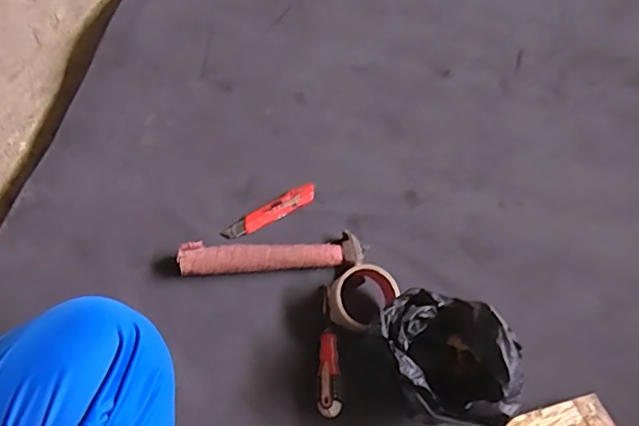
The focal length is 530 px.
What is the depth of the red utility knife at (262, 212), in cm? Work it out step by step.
Edges: (223, 237), (314, 187)
Actual span parallel to the image plane ~ 16.1 cm
Apparent span = sqrt((314 - 223)**2 + (237 - 187)**2) = 104 px
Distance from the camera = focal length * actual span / apparent span = 530 * 16.1 / 104 = 82.0 cm
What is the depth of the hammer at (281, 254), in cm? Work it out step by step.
Edges: (175, 260), (361, 247)
Actual span parallel to the image plane ~ 26.8 cm
Apparent span = sqrt((361 - 175)**2 + (260 - 247)**2) = 186 px
Distance from the camera = focal length * actual span / apparent span = 530 * 26.8 / 186 = 76.4 cm
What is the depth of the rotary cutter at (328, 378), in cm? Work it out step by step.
Edges: (329, 328), (329, 418)
Actual span parallel to the image plane ~ 11.5 cm
Apparent span = 418 - 328 = 90 px
Distance from the camera = focal length * actual span / apparent span = 530 * 11.5 / 90 = 67.7 cm
